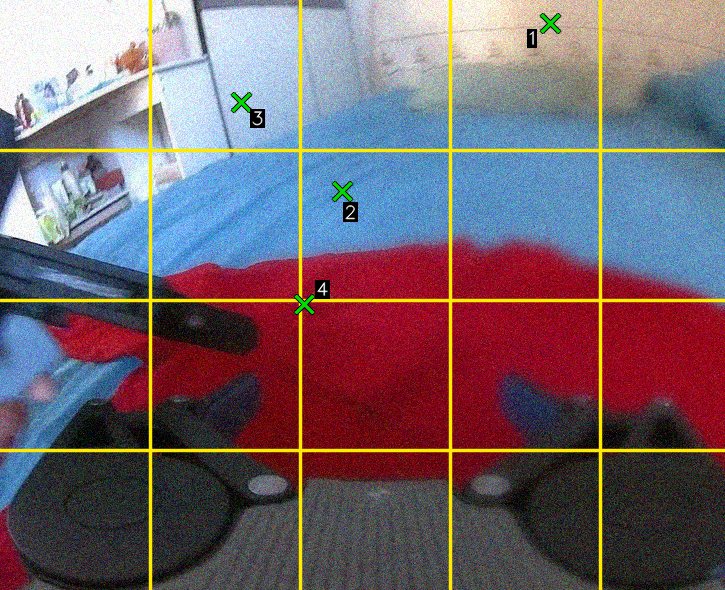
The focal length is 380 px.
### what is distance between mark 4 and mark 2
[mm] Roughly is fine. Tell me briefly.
Straight line: 266 millimetres.

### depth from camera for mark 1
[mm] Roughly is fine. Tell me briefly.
The depth is 931 millimetres.

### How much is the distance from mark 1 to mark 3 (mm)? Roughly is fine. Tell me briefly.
I get 1089 millimetres.

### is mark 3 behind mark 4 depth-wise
Yes.

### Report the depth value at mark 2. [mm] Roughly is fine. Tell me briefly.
493 millimetres, roughly.

